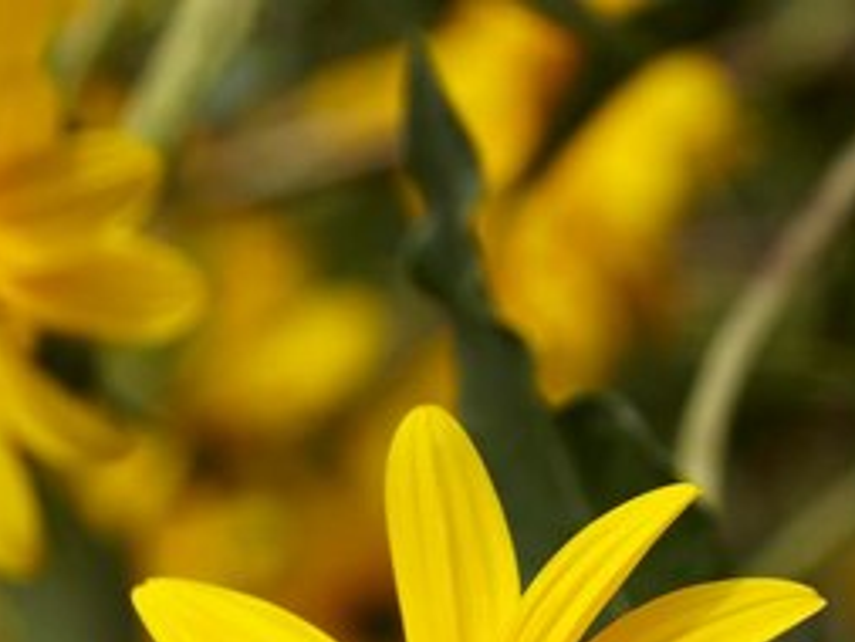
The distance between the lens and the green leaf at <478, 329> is 37 centimeters.
